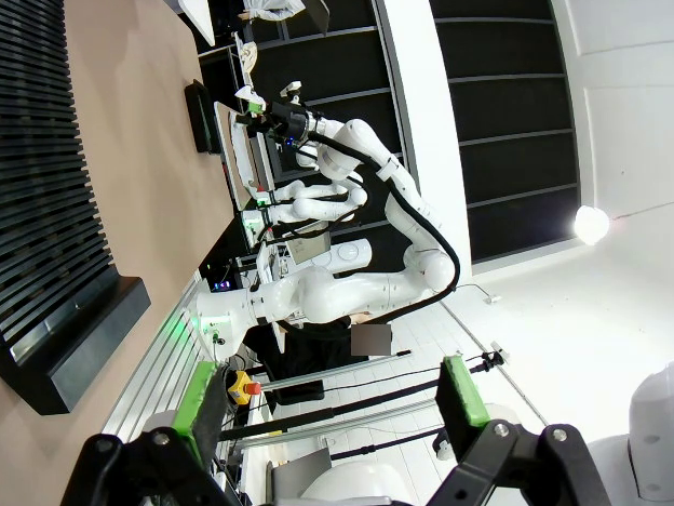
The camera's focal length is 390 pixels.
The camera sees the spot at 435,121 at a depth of 4.769 metres.
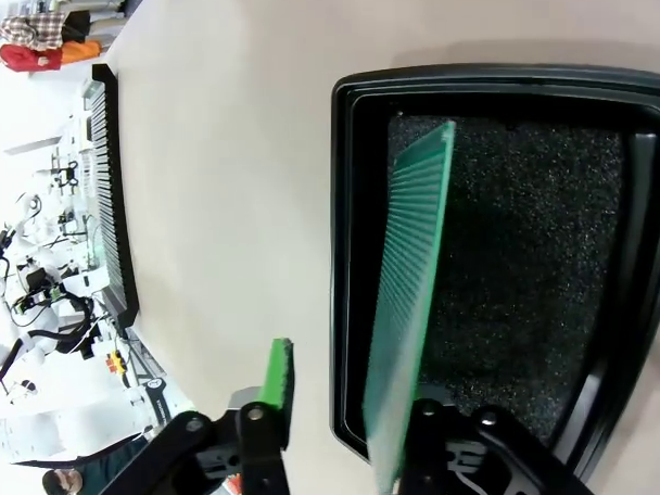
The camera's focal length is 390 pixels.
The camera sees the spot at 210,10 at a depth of 0.292 metres.
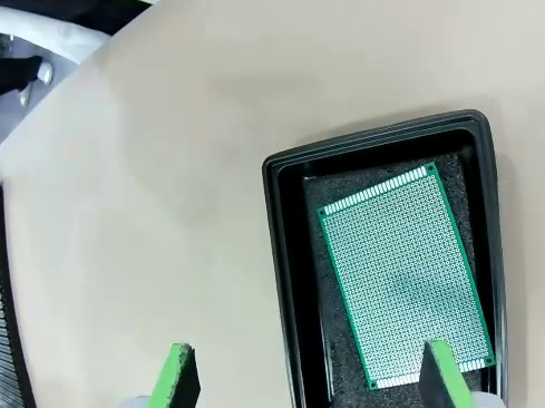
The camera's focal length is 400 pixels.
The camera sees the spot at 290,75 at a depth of 0.287 metres.
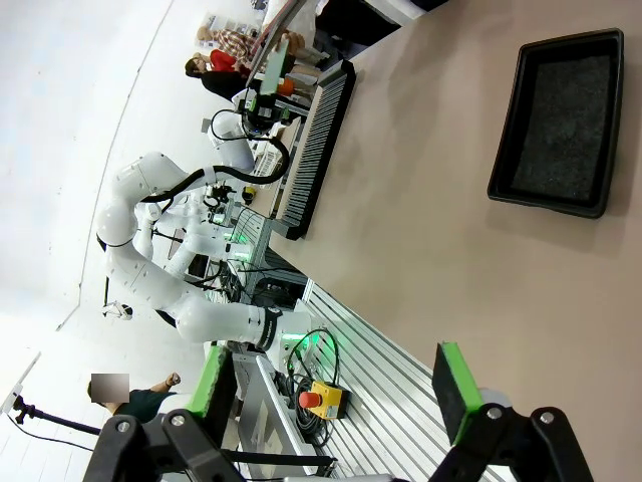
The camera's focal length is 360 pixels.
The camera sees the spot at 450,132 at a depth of 0.471 metres.
